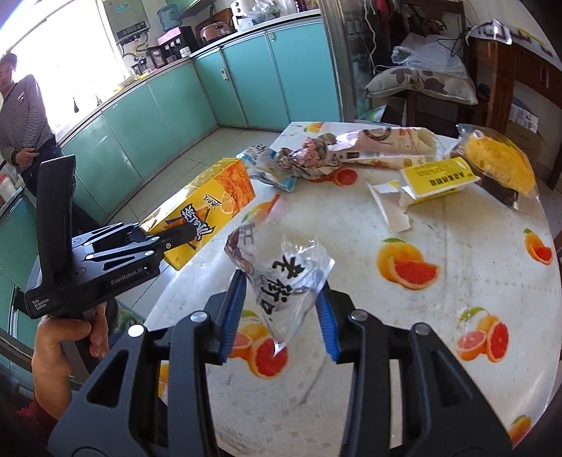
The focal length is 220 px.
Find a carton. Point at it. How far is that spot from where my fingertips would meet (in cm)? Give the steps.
Where the fingertips would meet: pixel (281, 280), depth ~ 12.9 cm
Carton: pixel (207, 211), depth ~ 21.5 cm
Ahead = object depth - fingertip depth = 21.5 - 12.9 = 8.6 cm
Right of the fingertips ~ -7.5 cm
Down from the fingertips ~ -4.6 cm
Straight-line distance = sqrt(ahead**2 + right**2 + down**2) = sqrt(8.6**2 + (-7.5)**2 + (-4.6)**2) = 12.3 cm
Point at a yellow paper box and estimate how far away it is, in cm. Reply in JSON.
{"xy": [436, 179], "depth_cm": 19.4}
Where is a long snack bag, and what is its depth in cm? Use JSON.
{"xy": [386, 148], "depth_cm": 27.3}
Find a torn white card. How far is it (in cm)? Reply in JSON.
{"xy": [390, 207], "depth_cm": 22.8}
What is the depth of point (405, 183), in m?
0.20
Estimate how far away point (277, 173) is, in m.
0.30
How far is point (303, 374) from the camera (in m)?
0.15
